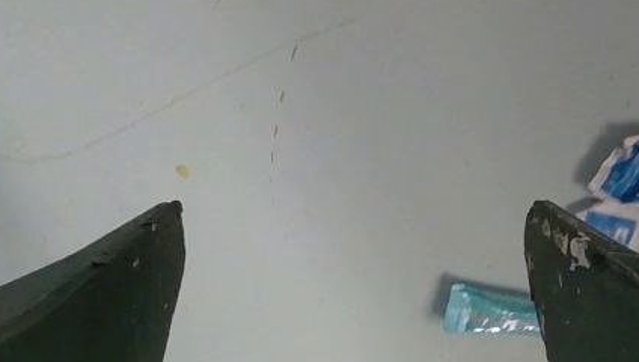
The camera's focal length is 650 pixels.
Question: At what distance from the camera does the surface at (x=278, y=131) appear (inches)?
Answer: The camera is 11.1 inches from the surface at (x=278, y=131).

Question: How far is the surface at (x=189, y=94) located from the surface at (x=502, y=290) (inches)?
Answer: About 7.2 inches.

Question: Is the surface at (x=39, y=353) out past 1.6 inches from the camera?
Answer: Yes.

